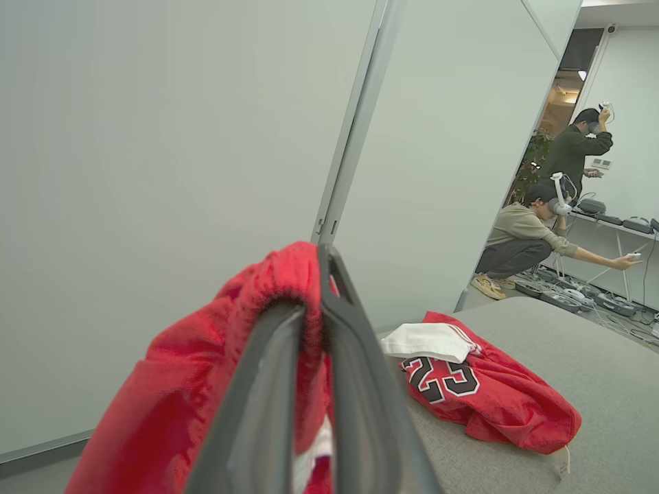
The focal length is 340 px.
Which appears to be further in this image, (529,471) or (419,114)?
(419,114)

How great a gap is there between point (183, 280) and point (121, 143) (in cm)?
25.4

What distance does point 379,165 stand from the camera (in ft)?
2.70

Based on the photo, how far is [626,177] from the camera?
311.8 centimetres

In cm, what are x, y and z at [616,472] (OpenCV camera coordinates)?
(36.6, 28.7, 43.7)

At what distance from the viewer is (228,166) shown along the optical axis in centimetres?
55.6

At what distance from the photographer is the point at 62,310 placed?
1.500 ft

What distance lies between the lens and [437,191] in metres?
1.05

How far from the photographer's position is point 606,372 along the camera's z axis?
2.368ft

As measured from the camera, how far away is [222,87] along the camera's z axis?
49.4 centimetres

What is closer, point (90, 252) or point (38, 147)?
point (38, 147)

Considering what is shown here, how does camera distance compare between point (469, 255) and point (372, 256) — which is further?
point (469, 255)

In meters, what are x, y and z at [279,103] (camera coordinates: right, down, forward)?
(-0.087, -0.253, 0.577)

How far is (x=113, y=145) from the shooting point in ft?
1.39

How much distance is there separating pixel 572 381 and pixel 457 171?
26.18 inches

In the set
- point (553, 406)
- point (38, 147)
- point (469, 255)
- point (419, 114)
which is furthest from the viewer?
point (469, 255)

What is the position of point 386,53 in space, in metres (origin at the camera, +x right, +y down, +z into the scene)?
(0.120, -0.409, 0.698)

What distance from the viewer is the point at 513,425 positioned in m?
0.42

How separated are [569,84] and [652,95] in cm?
70.3

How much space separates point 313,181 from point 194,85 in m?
0.30

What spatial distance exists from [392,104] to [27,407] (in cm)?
89.6

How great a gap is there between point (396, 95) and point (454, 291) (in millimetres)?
948

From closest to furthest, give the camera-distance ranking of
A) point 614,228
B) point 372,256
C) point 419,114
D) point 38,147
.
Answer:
point 38,147, point 419,114, point 372,256, point 614,228
